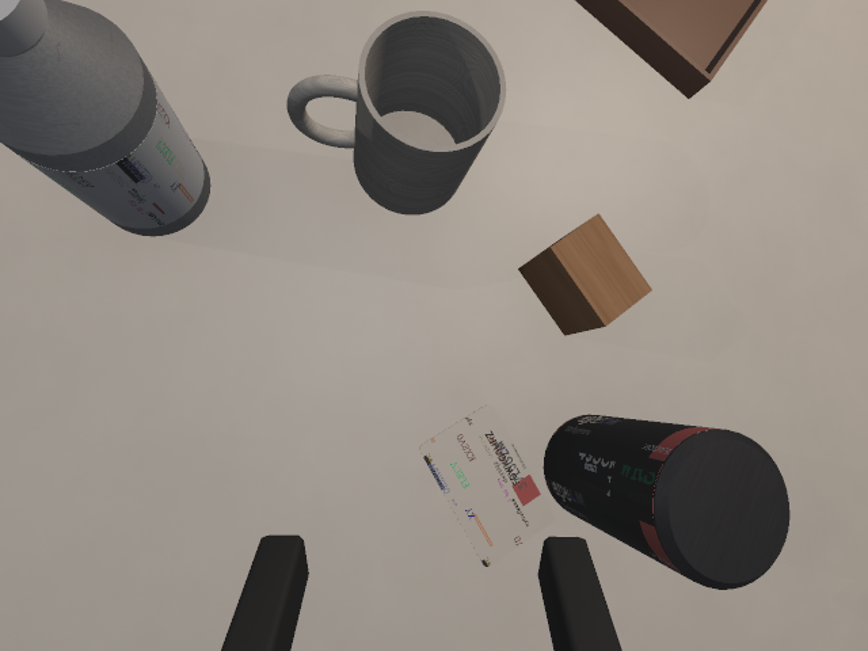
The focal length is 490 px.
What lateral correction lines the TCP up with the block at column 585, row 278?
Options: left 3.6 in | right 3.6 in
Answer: right 3.6 in
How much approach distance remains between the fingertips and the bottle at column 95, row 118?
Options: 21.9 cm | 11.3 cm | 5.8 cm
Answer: 11.3 cm
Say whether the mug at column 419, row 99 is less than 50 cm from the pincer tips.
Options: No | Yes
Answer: Yes
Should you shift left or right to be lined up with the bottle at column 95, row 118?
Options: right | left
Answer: left
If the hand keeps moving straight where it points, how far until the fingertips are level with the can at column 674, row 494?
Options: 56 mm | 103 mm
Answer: 56 mm
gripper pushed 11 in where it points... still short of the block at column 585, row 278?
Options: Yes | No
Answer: No
